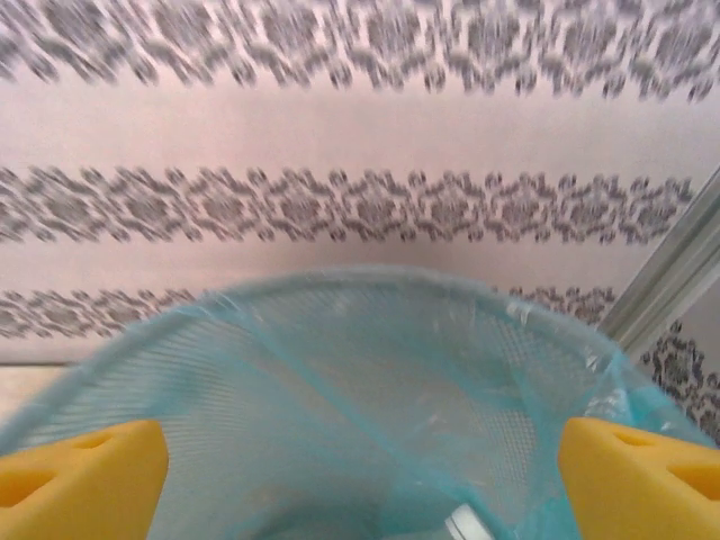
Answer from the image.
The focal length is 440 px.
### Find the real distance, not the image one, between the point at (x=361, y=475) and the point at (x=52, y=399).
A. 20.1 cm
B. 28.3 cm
A

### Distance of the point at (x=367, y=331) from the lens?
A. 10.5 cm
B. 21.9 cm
B

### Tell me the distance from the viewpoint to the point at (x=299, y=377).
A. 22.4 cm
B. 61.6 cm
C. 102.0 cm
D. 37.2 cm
A

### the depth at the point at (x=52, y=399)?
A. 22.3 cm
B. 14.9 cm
B

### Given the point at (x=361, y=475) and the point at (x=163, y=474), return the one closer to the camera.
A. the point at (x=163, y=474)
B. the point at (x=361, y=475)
A

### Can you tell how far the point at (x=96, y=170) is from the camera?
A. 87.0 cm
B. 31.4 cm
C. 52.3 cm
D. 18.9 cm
B

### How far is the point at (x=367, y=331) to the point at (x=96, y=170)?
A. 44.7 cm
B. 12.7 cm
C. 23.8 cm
C

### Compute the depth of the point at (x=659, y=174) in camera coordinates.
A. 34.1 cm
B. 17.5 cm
A

